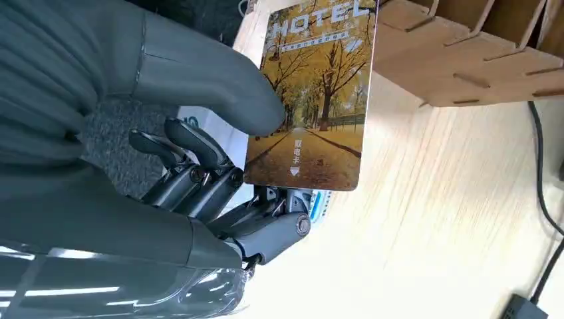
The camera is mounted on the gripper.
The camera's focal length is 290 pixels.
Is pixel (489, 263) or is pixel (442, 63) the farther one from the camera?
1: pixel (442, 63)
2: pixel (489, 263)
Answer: 2
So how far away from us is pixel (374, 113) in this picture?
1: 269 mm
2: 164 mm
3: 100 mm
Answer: 1
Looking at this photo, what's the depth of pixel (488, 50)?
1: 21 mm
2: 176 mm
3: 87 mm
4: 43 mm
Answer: 2
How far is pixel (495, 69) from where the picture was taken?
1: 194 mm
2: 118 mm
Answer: 1
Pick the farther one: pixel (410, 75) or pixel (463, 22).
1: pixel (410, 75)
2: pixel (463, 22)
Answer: 1
